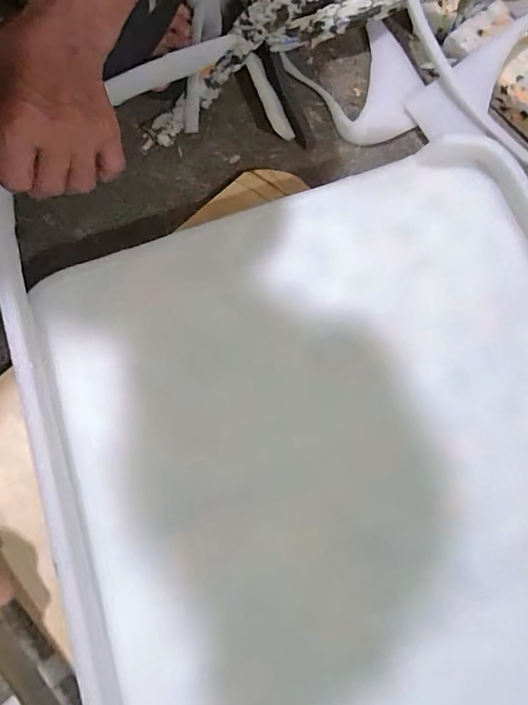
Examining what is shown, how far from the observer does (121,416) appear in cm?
40.8

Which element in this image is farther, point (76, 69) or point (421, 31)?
point (421, 31)

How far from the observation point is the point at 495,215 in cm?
39.4

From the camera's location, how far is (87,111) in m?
0.32

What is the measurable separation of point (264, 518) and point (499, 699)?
0.658 ft

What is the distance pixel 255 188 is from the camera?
0.46 meters

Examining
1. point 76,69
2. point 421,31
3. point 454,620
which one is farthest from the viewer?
point 421,31

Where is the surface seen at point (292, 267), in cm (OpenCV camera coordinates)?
(2.6, -7.8, 40.5)

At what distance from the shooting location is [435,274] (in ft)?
1.30

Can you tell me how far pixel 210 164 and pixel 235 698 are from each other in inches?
17.66

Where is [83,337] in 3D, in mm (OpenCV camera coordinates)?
(-145, -18, 406)

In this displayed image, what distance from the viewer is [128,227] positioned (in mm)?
483

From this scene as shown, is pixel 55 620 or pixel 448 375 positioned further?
pixel 55 620

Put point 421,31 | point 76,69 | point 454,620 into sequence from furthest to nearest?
1. point 421,31
2. point 454,620
3. point 76,69

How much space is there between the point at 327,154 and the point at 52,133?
0.27 metres

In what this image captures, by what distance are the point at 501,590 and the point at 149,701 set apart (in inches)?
10.21

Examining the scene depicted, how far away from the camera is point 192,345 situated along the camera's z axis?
41.7 cm

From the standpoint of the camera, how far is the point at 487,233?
39.3cm

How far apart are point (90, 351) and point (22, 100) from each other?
7.60 inches

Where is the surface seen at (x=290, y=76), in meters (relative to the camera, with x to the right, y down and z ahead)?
(0.029, -0.301, 0.469)

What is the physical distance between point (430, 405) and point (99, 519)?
0.27m

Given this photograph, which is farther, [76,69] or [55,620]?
[55,620]

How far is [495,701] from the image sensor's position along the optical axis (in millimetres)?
369
